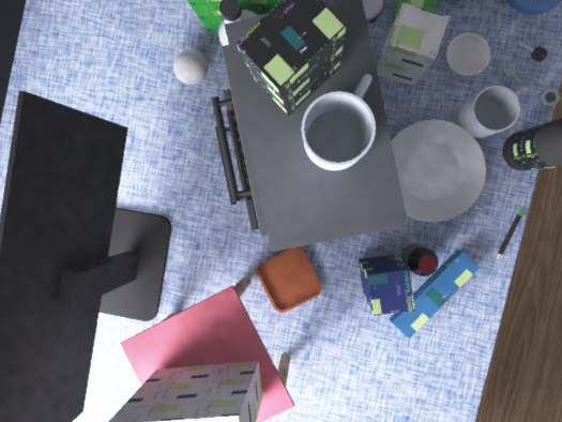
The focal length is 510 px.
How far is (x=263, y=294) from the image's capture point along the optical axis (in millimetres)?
1032

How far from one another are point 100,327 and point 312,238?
2.027 feet

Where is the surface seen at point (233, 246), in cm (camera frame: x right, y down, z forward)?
(-9.6, 7.3, 103.4)

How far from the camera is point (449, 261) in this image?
98.1 centimetres

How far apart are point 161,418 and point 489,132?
0.710 m

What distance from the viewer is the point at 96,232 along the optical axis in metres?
0.874

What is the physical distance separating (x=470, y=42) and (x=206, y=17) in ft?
1.654

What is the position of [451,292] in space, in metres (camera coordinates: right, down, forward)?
(0.320, 0.154, 0.966)

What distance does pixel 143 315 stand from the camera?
104.2 centimetres

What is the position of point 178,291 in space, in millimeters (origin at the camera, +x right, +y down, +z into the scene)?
(-211, 166, 1045)

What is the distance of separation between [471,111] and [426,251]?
0.851 ft

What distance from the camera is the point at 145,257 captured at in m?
1.038

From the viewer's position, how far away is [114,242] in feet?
3.417

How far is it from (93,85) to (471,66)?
0.755 meters

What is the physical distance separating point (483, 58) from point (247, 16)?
1.566ft

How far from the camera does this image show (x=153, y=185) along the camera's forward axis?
1042mm

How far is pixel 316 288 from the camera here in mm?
1021

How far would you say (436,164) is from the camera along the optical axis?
0.996m
